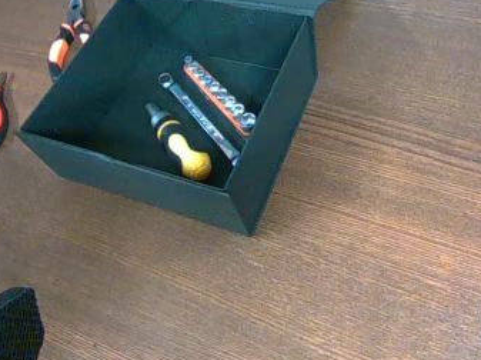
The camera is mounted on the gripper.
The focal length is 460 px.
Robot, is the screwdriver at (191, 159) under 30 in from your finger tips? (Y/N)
Y
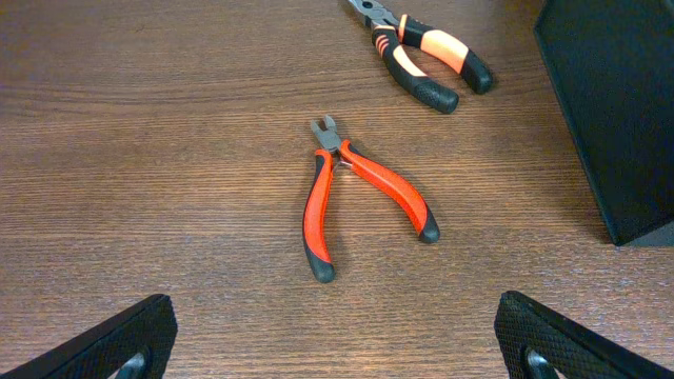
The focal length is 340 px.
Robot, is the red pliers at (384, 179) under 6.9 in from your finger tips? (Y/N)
Y
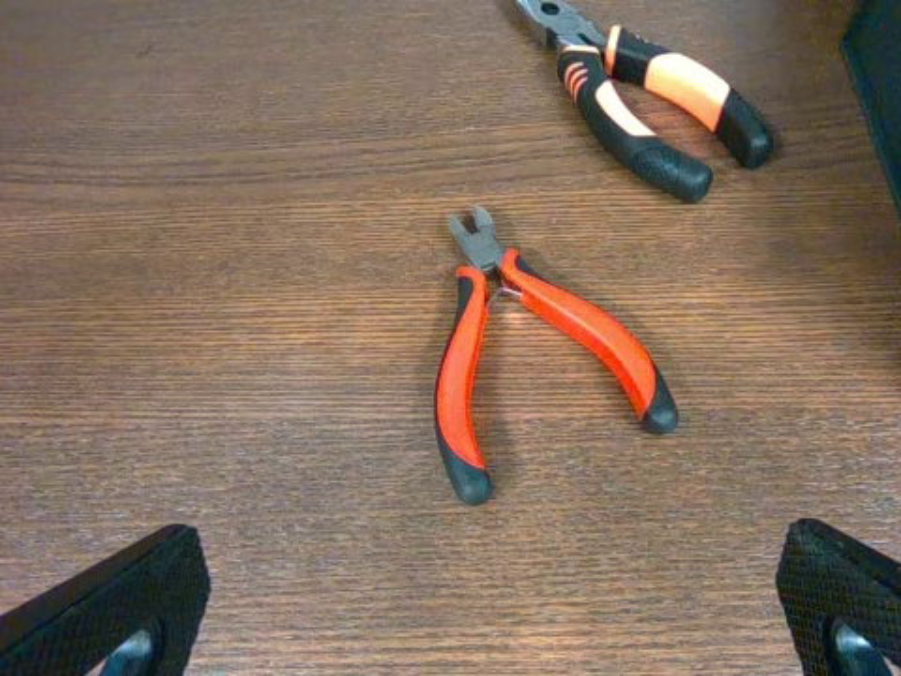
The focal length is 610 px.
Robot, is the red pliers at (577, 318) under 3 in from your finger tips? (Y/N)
N
